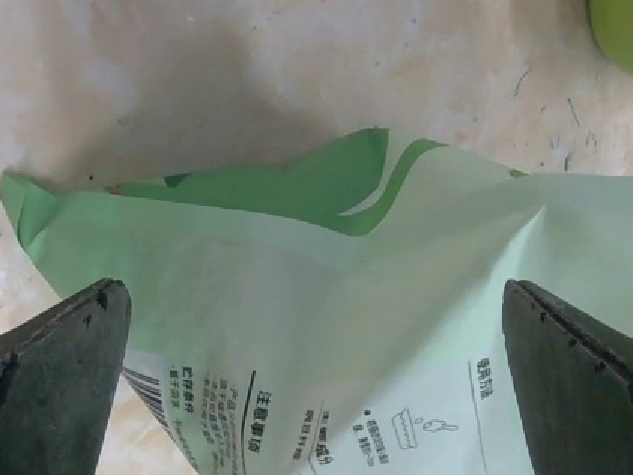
Seen from the camera, which is farther off, point (328, 301) or point (50, 128)? Answer in a sentence.
Given point (328, 301) and point (50, 128), the farther one from the lens is point (50, 128).
Distance from camera to point (478, 39): does it exceed 8 inches?
yep
Checking: how far is point (202, 21) from my camera right now? Round it. Answer in a sentence.
The estimated depth of point (202, 21) from the camera is 10 inches.
Which object, point (594, 51) or point (414, 15), has more distance to the camera? Answer in a sentence.
Comparing point (414, 15) and point (594, 51), the more distant object is point (594, 51).
Range to point (269, 5)? Round it. Answer in a sentence.
Point (269, 5) has a depth from the camera of 11 inches.
How far is point (478, 39) from point (50, 128)? Round it. Answer in a sentence.
As the crow flies, point (478, 39) to point (50, 128) is 9 inches.
How distant is point (594, 51) from point (414, 15)? Round it. Answer in a sentence.
Measured point to point, point (414, 15) and point (594, 51) are 6 inches apart.
